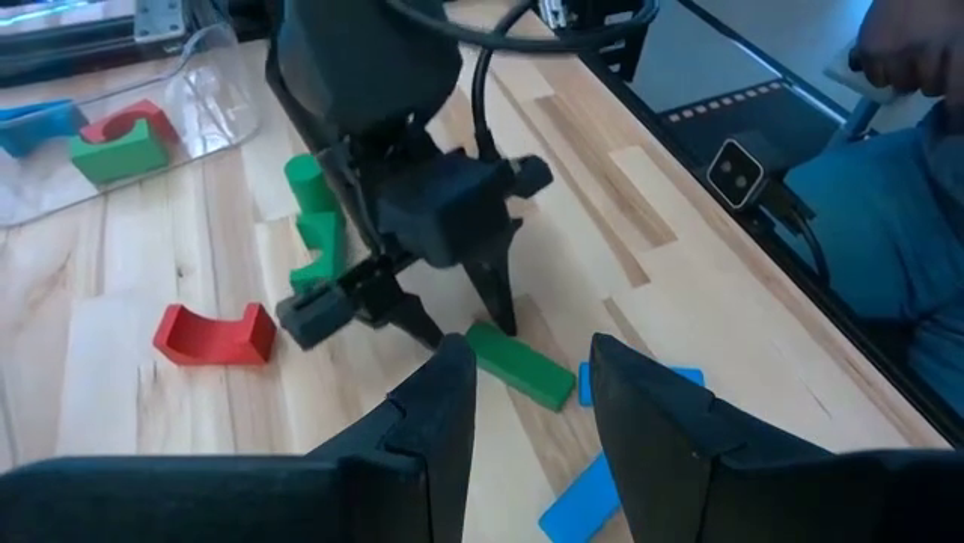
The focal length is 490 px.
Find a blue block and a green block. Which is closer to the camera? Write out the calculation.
Blue block: pixel (583, 507), depth ≈ 25.6 cm
Green block: pixel (509, 361), depth ≈ 30.6 cm
Depths: 25.6 < 30.6
Closer to the camera: blue block
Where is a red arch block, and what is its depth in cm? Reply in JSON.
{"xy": [202, 341], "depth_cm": 31.5}
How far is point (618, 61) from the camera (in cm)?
77.5
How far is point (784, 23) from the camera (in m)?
2.129
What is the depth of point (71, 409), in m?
0.301
